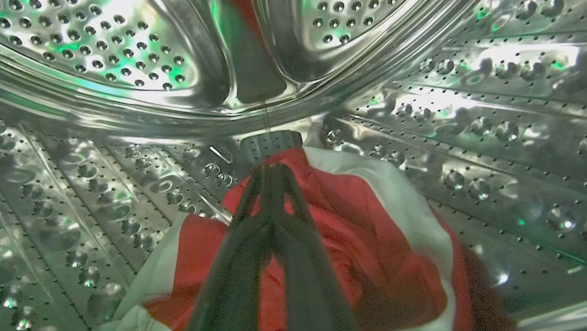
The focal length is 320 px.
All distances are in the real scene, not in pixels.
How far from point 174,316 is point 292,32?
0.270 metres

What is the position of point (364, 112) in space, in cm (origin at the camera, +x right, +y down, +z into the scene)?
(7.3, -5.5, 33.5)

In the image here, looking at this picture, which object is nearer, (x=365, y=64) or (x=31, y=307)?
(x=31, y=307)

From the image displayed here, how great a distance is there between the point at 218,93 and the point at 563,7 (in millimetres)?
312

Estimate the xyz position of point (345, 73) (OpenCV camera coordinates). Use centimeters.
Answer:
(5.8, -10.2, 35.6)

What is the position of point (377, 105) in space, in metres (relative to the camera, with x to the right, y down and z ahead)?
(0.086, -0.062, 0.332)

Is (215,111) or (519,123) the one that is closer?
(519,123)

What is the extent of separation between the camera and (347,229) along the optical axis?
0.229 m

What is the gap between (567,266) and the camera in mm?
190

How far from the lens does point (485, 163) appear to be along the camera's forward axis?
24.0 cm

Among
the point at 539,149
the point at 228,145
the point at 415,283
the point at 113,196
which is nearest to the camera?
the point at 415,283

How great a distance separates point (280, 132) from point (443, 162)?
0.499 ft

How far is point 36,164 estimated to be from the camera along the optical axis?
262 mm

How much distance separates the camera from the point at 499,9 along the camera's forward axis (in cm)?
27.0

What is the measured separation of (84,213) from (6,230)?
0.053 meters

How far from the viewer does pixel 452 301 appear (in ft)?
0.511

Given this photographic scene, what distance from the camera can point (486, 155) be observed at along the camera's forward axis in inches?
9.48

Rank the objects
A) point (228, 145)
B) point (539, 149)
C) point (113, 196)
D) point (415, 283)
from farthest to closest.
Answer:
point (228, 145) → point (113, 196) → point (539, 149) → point (415, 283)

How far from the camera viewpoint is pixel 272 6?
0.293m

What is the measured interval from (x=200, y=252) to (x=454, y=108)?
0.242m

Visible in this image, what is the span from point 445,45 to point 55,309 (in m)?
0.392

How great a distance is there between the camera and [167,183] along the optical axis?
1.025 ft
